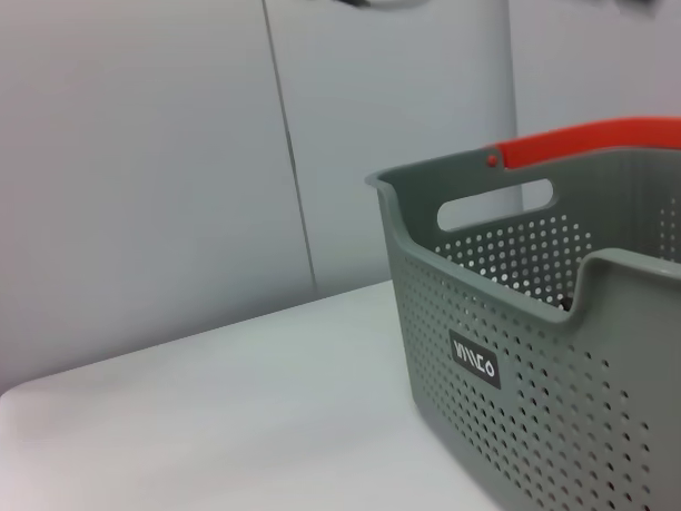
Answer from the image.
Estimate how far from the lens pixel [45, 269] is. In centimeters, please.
About 77.9 cm.
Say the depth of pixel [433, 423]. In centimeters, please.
Estimated at 51.1 cm.
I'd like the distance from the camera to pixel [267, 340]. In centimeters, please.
About 76.2 cm from the camera.
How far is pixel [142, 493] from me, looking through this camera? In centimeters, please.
It's 51.5 cm away.
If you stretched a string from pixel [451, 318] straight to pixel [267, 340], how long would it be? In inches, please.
The distance is about 15.1 in.
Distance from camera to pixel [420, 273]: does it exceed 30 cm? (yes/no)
yes
